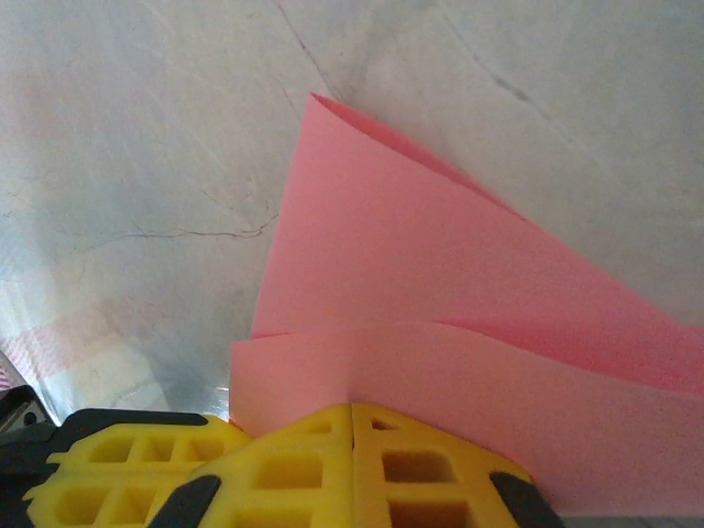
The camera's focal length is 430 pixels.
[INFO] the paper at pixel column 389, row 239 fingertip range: 5 cm
